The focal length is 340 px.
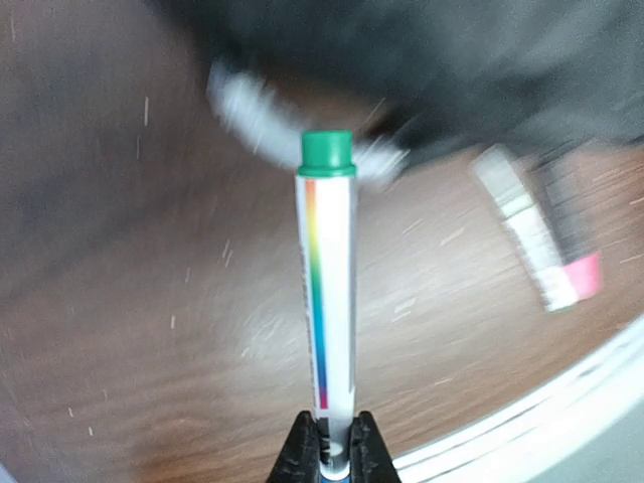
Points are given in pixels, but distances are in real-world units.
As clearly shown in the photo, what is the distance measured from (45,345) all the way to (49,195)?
114mm

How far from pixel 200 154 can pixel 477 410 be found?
26.9 centimetres

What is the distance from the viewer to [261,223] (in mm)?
187

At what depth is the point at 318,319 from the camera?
0.063 metres

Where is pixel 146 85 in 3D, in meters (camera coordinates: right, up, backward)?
(-0.108, 0.098, -0.163)

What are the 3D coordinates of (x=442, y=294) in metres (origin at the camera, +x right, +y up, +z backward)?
(0.072, -0.027, -0.208)

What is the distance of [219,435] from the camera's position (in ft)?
0.703

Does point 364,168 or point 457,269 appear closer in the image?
point 364,168

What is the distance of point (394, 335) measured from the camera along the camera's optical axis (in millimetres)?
210

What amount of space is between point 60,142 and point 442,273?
261mm

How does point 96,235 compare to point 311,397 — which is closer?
point 96,235

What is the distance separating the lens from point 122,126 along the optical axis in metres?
0.166

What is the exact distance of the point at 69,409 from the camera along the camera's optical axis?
199mm

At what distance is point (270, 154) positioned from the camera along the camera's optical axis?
180mm

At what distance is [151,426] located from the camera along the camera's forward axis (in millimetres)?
208

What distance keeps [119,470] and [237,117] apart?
302 millimetres

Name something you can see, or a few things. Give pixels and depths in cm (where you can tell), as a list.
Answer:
- white marker (327,292): 6.0 cm
- bag (453,60)
